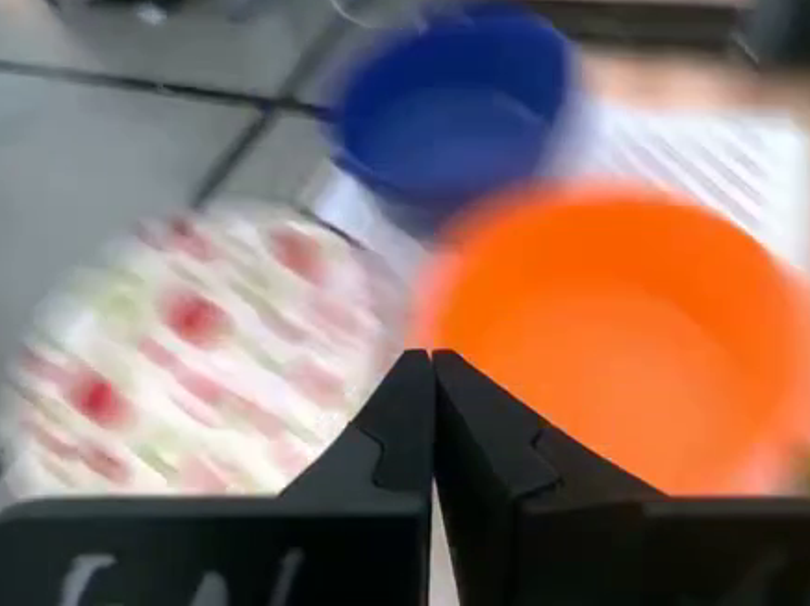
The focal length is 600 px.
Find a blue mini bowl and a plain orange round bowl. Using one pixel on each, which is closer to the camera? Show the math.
Blue mini bowl: at (455, 99), depth ≈ 33.9 cm
Plain orange round bowl: at (627, 312), depth ≈ 24.1 cm
Compare the depths: 24.1 < 33.9
Closer to the camera: plain orange round bowl
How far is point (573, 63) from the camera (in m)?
0.276
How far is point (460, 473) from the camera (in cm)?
7.9
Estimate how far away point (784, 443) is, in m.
0.180
